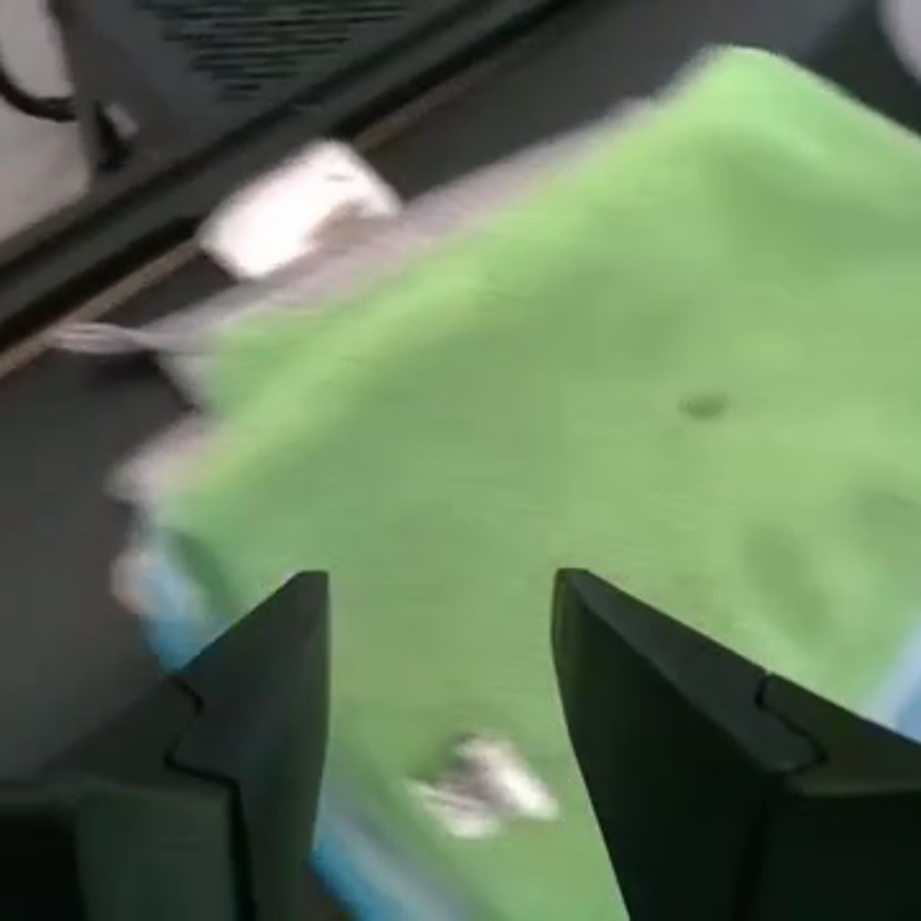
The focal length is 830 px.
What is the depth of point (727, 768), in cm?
6.4
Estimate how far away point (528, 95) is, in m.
0.28
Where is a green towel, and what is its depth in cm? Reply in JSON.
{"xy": [735, 379], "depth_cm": 17.9}
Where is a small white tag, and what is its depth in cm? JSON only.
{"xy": [326, 190], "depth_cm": 25.2}
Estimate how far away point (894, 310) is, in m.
0.18
